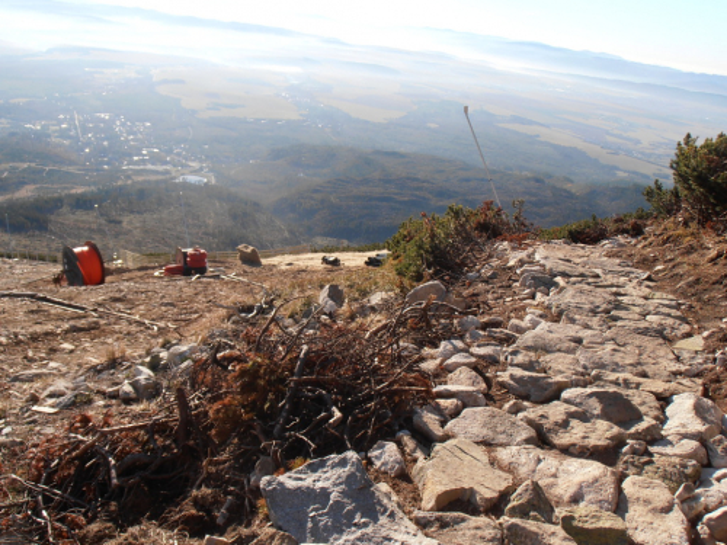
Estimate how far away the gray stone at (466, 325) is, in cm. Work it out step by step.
Endpoints: (456, 327), (479, 320)
Real size ≈ 23.9 cm
Size in pixels = √((479 − 456)² + (327 − 320)²) = 24 px
Focal length ≈ 480 px
Distance = focal length × real size / size in pixels = 480 × 23.9 / 24 = 478.0 cm
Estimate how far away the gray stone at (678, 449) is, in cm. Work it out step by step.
Endpoints: (648, 446), (708, 460)
Real size ≈ 34.3 cm
Size in pixels = √((708 − 648)² + (460 − 446)²) = 62 px
Distance = focal length × real size / size in pixels = 480 × 34.3 / 62 = 265.5 cm
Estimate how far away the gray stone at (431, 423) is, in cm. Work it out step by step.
Endpoints: (430, 405), (430, 440)
Real size ≈ 21.8 cm
Size in pixels = 440 − 405 = 35 px
Distance = focal length × real size / size in pixels = 480 × 21.8 / 35 = 299.0 cm
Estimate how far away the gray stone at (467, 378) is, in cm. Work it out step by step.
Endpoints: (446, 377), (487, 387)
Real size ≈ 32.0 cm
Size in pixels = √((487 − 446)² + (387 − 377)²) = 42 px
Distance = focal length × real size / size in pixels = 480 × 32.0 / 42 = 365.7 cm
